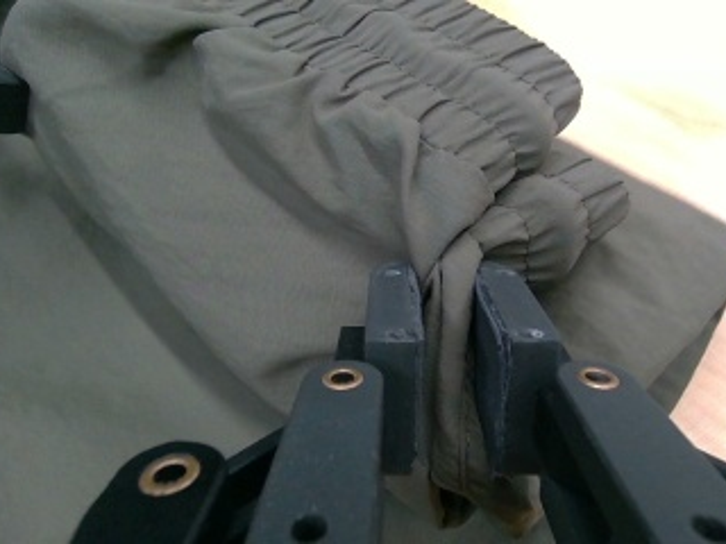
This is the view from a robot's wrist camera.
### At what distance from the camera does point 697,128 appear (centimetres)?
Point 697,128 lies at roughly 20.4 cm from the camera.

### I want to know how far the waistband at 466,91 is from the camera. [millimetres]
From the lens, the waistband at 466,91 is about 113 mm away.

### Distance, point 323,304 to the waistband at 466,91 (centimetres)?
The 3D distance between point 323,304 and the waistband at 466,91 comes to 6.0 cm.

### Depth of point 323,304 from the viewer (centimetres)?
The estimated depth of point 323,304 from the camera is 11.8 cm.

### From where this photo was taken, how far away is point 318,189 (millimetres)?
In camera coordinates, point 318,189 has a depth of 119 mm.

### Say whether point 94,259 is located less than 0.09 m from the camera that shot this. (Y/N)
N.

